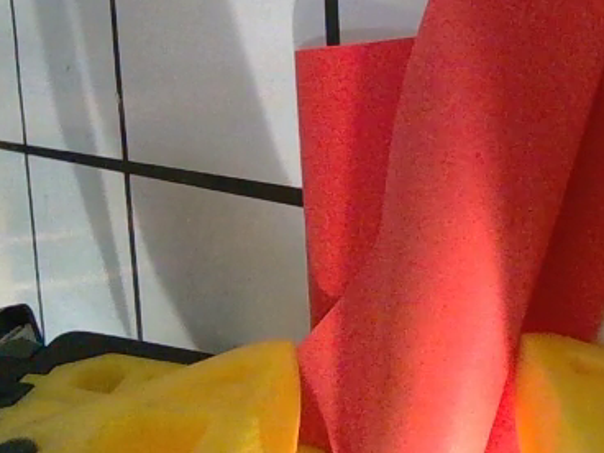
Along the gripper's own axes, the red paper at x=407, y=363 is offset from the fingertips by 0.0 centimetres to the right, 0.4 centimetres up and 0.2 centimetres back.
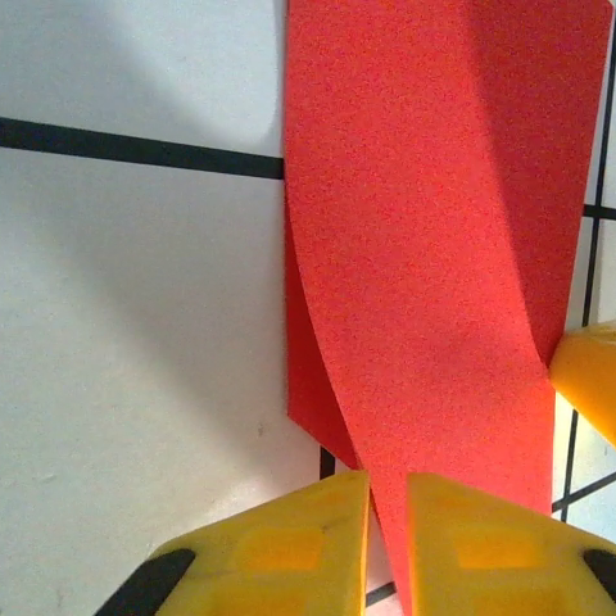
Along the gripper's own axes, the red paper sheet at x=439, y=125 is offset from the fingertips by 1.2 centimetres to the right, 5.9 centimetres up and 5.3 centimetres forward.
